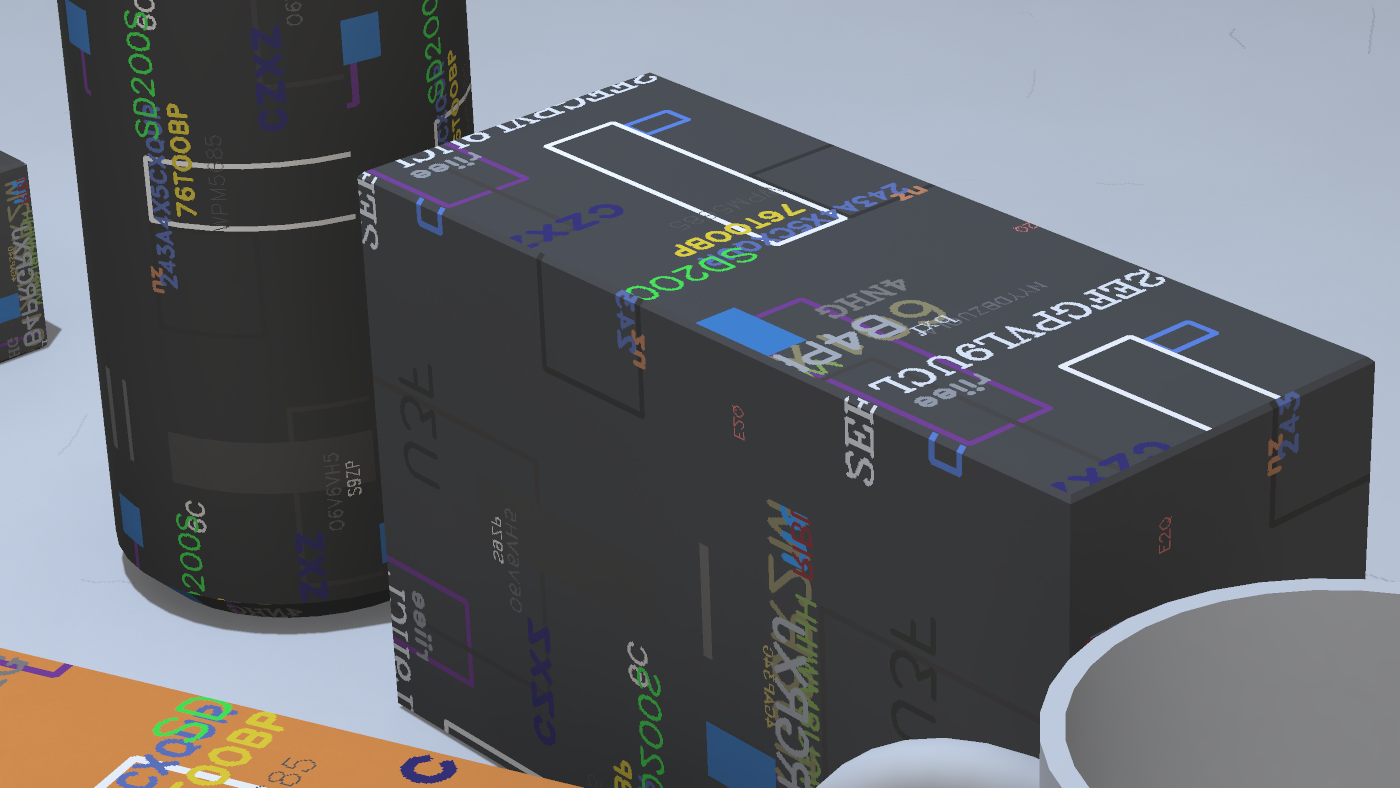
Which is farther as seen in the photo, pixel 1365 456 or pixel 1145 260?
pixel 1145 260

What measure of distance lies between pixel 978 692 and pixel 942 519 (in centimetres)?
2.5

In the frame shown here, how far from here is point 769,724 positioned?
0.577 meters

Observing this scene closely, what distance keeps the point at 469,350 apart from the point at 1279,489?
13.3cm

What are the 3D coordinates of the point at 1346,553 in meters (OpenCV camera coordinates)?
(0.090, 0.022, 0.554)

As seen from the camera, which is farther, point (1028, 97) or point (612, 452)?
point (1028, 97)

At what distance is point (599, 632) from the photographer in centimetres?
60.3

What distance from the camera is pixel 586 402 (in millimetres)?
587

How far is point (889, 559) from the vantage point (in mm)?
543

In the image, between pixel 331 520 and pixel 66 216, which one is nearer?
pixel 331 520

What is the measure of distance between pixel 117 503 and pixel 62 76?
249 millimetres

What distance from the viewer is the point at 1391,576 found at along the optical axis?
685 mm

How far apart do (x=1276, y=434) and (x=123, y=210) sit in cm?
21.3

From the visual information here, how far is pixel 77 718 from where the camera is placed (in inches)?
23.93

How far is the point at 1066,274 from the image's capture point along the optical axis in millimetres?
572

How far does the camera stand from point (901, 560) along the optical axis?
54.1 centimetres

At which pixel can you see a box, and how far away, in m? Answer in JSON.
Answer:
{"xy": [798, 447], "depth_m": 0.550}

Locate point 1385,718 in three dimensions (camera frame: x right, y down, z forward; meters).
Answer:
(0.087, 0.041, 0.506)
